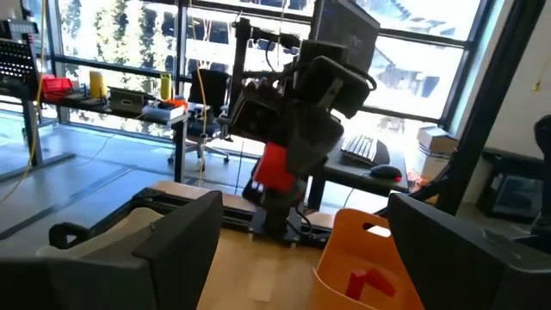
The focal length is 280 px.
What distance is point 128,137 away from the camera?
369.9 centimetres

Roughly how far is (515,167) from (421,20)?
187.4 centimetres

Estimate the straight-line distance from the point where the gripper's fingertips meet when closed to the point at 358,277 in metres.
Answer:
0.476

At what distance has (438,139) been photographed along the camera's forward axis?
10.087 ft

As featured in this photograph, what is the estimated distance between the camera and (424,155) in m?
3.178

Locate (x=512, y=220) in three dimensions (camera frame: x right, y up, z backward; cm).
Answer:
(259.3, -69.9, -303.9)

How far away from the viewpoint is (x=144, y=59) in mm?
3381

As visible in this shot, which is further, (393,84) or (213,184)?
(393,84)

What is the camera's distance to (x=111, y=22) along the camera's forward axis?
3288 mm

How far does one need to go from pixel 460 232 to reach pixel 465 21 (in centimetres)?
384.4

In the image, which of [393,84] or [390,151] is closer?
[390,151]

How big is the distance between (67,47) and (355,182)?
159.27 inches

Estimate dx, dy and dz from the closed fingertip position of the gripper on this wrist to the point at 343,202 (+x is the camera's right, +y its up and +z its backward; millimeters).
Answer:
(592, -394, -2436)

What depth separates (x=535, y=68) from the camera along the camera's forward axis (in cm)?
250.3

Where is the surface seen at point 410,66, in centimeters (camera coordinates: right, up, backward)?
(153.1, 105.3, -320.3)

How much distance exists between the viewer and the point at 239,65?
1.145 m

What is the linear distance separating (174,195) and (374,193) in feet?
2.221

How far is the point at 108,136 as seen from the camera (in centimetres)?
365.6

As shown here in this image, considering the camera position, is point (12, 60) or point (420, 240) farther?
point (12, 60)

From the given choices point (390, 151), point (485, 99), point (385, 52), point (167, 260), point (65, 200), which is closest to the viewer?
point (167, 260)

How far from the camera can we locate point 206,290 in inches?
20.29

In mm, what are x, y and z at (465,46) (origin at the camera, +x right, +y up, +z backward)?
(2084, 1232, -3061)

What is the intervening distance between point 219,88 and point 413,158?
2.452m

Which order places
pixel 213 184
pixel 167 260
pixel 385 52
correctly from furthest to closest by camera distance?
pixel 385 52, pixel 213 184, pixel 167 260

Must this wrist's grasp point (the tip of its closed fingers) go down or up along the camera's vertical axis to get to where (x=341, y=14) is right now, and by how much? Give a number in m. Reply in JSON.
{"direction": "up", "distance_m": 0.504}

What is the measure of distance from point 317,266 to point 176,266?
0.593 metres

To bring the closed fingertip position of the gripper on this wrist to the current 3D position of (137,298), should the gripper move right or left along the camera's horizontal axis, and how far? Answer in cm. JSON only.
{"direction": "left", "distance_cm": 3.8}
